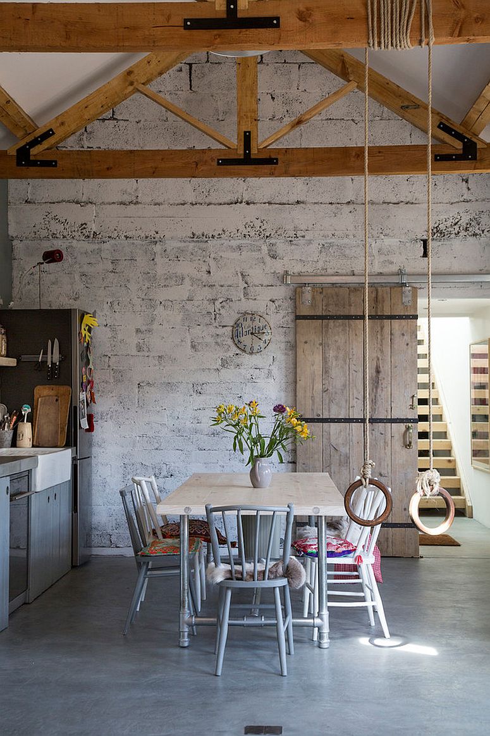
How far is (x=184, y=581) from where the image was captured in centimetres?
416

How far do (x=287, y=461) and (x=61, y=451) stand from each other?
1.96m

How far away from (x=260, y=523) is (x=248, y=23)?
274cm

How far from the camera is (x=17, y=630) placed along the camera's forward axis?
442 centimetres

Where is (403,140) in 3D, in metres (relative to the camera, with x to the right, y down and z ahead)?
(1.37, -1.97, 6.57)

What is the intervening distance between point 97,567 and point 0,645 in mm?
1891

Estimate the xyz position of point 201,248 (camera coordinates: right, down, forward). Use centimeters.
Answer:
(-38, -103, 657)

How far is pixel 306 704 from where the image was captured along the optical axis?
3322mm

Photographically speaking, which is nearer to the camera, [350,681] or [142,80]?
[350,681]

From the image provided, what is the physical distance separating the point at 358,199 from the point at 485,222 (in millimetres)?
1106

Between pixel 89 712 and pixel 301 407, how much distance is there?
3.61 metres

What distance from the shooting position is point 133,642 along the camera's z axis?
4172mm

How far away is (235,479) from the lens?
208 inches

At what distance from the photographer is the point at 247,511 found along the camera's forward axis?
3.96 meters

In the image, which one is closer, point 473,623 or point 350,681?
point 350,681

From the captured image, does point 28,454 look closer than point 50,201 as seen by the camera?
Yes

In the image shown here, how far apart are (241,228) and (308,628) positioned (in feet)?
11.4

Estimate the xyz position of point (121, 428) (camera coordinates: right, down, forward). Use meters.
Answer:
(-1.07, 0.53, 6.57)

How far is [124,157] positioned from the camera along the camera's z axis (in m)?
5.76

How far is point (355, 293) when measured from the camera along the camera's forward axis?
6516 mm

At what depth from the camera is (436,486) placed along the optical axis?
9.45ft

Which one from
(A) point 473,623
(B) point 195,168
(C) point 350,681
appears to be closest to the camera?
(C) point 350,681

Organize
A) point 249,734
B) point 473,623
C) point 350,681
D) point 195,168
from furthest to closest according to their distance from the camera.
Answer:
point 195,168, point 473,623, point 350,681, point 249,734
